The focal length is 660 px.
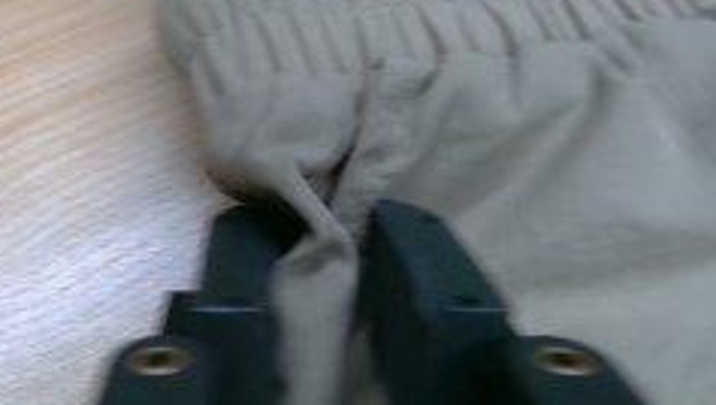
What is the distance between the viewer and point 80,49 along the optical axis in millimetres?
128

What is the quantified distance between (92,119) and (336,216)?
5.5 cm

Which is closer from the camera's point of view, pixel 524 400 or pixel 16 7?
pixel 524 400

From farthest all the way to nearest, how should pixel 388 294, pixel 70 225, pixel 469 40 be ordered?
pixel 469 40
pixel 70 225
pixel 388 294

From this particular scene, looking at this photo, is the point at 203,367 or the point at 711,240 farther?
the point at 711,240

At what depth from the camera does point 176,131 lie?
0.119 metres

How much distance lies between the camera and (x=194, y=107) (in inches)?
4.57

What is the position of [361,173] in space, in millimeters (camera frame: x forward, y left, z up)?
(109, 0, 5)

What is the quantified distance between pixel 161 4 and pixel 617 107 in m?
0.086

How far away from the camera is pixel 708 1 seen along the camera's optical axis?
6.03 inches

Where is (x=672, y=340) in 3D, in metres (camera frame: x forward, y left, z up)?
(0.106, -0.046, -0.021)

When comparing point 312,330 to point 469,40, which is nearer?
point 312,330

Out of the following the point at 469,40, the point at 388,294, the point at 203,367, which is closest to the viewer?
the point at 203,367

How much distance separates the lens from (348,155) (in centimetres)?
11.3

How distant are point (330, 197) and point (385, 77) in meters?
0.026

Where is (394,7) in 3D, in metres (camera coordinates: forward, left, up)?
(0.135, -0.007, 0.039)

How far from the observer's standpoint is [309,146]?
107 millimetres

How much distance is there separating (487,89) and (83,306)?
81mm

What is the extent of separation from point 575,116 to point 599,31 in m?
0.027

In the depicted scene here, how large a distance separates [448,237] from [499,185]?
2.4 cm

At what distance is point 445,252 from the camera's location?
0.295 feet

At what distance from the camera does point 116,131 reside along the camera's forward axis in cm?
12.2

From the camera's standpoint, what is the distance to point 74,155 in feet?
0.387
